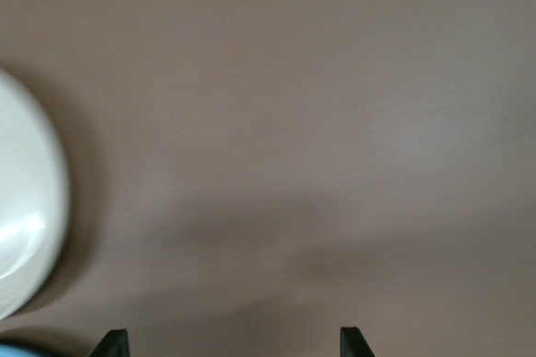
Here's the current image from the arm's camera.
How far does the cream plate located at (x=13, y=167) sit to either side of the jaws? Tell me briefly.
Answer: Roughly 17.4 cm left for the cream plate.
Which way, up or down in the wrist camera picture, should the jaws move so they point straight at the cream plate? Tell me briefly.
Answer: The gripper should go up.
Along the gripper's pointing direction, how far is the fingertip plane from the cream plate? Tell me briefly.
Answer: About 11.5 cm.
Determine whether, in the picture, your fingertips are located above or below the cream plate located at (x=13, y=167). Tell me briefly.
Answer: The fingertips appear below the cream plate located at (x=13, y=167) in the picture.
